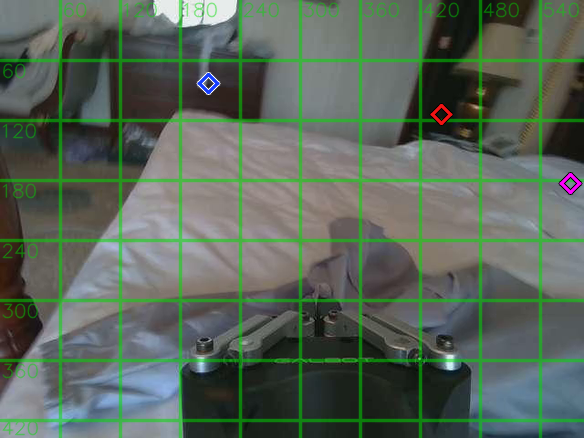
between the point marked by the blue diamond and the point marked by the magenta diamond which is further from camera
the point marked by the blue diamond
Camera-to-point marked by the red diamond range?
3.57 m
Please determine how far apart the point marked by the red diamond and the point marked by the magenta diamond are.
2.20 m
